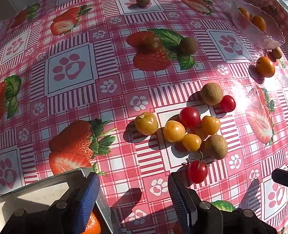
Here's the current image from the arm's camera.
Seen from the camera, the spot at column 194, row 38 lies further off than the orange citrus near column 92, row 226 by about 100 millimeters.
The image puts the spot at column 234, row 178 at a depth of 151 millimeters.
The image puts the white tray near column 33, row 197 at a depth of 132 millimeters.
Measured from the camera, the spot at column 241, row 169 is 154 millimeters away.
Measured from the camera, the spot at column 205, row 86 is 160 millimeters away.
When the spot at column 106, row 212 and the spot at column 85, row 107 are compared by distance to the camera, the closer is the spot at column 106, row 212.
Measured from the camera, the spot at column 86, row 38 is 197 millimeters away.
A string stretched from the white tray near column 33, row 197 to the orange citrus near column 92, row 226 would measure 95 millimeters.
